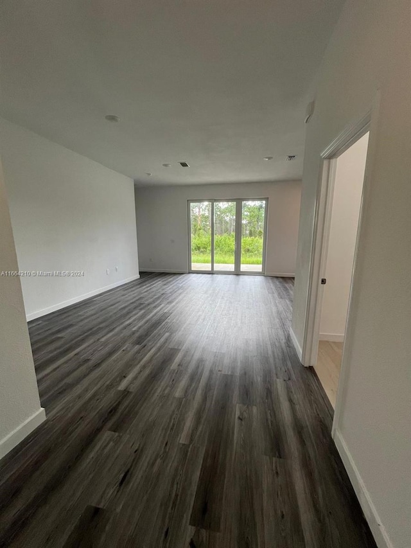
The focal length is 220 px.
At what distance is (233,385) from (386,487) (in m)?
1.17

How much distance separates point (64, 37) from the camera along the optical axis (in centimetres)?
165

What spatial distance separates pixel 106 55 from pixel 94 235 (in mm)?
3407

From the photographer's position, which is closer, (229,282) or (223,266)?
(229,282)

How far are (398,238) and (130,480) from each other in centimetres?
178

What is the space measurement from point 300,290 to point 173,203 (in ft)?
18.2

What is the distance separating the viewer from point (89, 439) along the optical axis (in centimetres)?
143

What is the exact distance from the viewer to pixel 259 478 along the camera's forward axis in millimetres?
1191

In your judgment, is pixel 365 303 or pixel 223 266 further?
pixel 223 266

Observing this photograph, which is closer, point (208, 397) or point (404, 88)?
point (404, 88)

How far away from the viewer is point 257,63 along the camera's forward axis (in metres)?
1.88

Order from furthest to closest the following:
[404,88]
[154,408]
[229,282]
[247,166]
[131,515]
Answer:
1. [229,282]
2. [247,166]
3. [154,408]
4. [131,515]
5. [404,88]

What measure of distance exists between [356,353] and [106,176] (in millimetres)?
5542

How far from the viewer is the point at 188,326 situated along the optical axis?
316cm

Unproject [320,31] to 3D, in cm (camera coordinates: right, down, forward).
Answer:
(85, -178, 158)

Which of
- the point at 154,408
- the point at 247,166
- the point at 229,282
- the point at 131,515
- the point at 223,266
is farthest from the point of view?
the point at 223,266

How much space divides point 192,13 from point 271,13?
0.54 m

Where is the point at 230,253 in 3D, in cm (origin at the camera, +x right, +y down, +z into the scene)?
(81, -66, 691)

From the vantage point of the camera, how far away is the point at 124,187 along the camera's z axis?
5629 millimetres

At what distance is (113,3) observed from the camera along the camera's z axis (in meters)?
1.41

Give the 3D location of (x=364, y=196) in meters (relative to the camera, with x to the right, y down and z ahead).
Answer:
(0.84, -0.41, 1.13)

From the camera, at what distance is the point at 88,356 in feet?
7.84

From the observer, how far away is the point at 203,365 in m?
2.24
